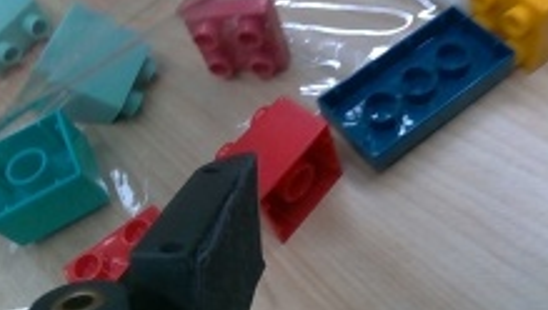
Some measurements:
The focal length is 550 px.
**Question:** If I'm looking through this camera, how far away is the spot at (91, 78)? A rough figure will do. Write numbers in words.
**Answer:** twenty centimetres

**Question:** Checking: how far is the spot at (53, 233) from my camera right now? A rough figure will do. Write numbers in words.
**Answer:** twenty centimetres

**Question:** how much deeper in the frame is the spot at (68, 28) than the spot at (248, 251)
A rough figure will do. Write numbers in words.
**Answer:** twelve centimetres

